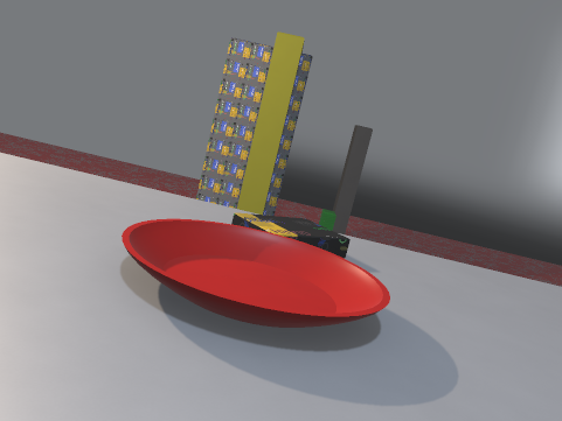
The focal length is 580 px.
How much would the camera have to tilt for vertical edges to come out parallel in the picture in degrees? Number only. 10
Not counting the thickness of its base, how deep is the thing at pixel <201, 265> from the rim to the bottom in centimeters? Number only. 1.5
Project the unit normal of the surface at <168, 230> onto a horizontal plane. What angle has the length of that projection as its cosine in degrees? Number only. 50
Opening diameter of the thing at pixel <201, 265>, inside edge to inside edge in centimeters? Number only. 13.7
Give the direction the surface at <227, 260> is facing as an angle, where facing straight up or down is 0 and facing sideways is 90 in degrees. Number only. 2
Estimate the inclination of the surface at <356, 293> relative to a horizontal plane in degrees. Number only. 34
